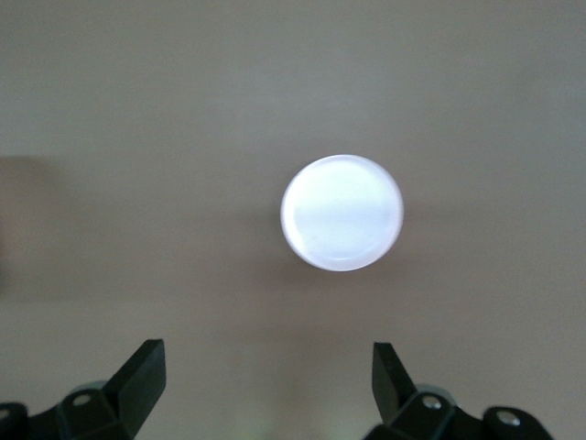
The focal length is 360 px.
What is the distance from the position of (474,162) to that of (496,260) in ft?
0.543

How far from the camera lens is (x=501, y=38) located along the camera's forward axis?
51.1 centimetres

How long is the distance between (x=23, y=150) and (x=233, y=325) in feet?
1.500

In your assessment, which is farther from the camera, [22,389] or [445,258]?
[22,389]

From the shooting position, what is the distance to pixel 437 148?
545mm

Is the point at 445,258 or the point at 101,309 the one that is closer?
the point at 445,258

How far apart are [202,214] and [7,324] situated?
1.408 feet

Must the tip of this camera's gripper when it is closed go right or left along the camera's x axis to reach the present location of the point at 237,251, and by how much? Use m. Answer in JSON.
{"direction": "left", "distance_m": 0.086}

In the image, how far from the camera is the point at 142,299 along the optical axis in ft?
2.037

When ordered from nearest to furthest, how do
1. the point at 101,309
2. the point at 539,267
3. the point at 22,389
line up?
the point at 539,267, the point at 101,309, the point at 22,389

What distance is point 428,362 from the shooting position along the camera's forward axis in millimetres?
614

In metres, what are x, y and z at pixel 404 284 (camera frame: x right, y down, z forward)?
(0.182, 0.105, 0.590)

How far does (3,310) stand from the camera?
64.0 cm

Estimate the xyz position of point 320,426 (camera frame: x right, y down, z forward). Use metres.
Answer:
(0.047, 0.379, 0.651)

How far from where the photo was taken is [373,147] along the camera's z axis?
55.0 cm

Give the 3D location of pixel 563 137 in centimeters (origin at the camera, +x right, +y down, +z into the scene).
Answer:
(40.7, -12.7, 53.2)

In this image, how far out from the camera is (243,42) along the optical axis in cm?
53.1

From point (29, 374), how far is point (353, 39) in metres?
0.823

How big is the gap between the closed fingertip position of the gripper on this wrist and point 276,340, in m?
0.483

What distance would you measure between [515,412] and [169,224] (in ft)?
1.856

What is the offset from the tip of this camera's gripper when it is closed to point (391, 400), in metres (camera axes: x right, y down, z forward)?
(0.043, 0.001, -0.044)

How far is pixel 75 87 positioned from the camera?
55.7 centimetres

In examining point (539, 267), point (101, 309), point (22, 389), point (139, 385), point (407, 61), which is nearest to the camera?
point (139, 385)

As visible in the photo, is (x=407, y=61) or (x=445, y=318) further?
(x=445, y=318)

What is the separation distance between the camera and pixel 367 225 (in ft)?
1.867

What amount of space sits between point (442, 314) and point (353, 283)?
16.0 cm

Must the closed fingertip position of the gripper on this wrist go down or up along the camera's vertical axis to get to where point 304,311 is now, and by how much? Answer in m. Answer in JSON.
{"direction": "down", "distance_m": 0.094}
